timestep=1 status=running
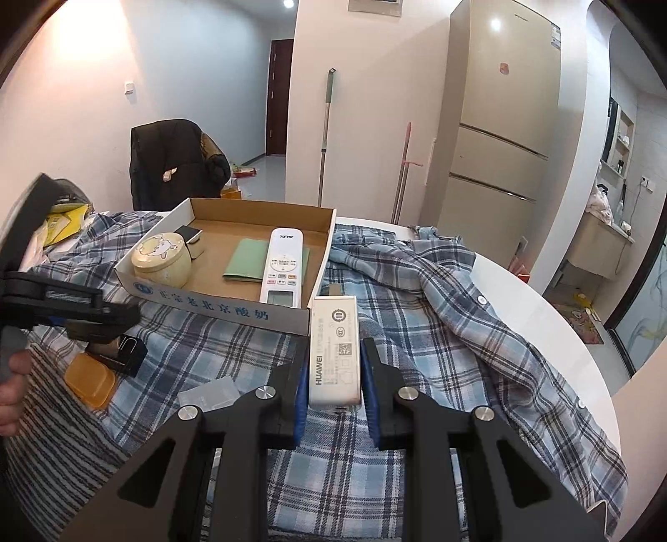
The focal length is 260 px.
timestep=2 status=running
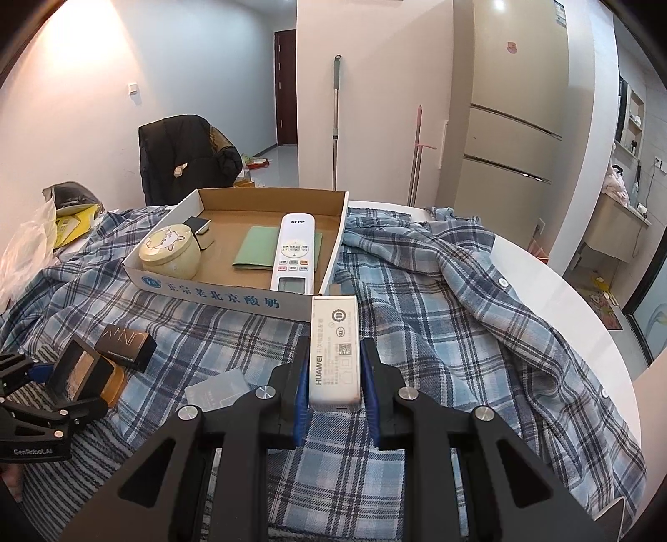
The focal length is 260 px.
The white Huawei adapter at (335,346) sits one hundred one millimetres from the camera.
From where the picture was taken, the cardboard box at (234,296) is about two hundred fourteen millimetres away.
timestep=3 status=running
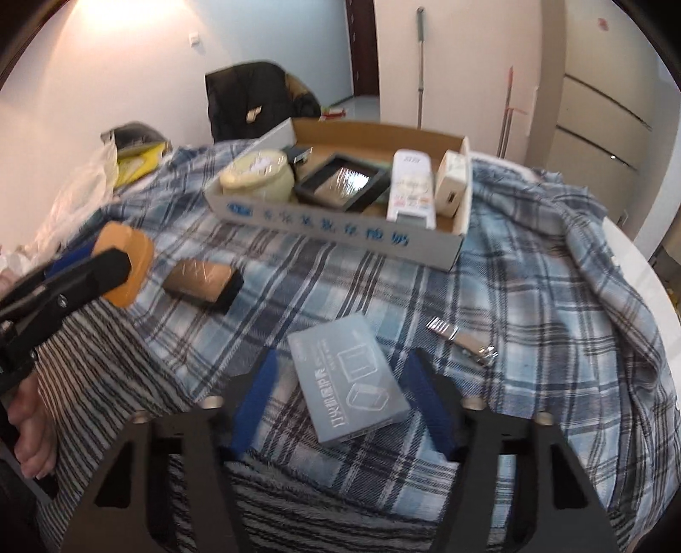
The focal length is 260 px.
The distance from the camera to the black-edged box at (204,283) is one hundred seventy-eight millimetres.
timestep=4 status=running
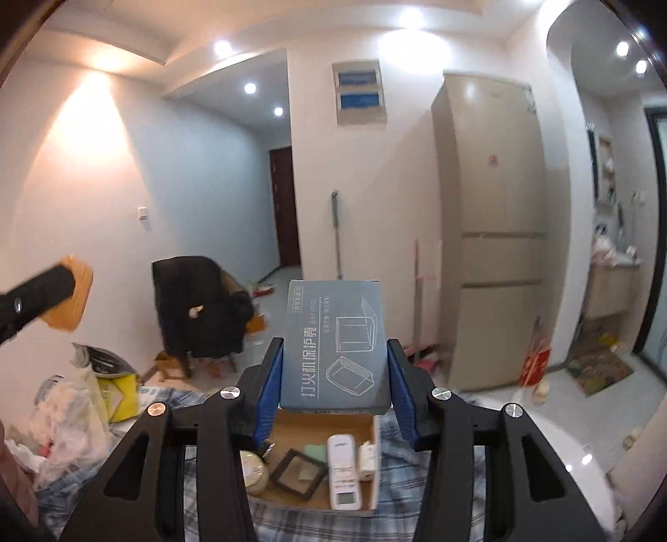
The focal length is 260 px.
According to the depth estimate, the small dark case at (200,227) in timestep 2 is two hundred eighty-six millimetres from the camera.
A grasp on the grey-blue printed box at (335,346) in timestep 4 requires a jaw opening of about forty-six millimetres.
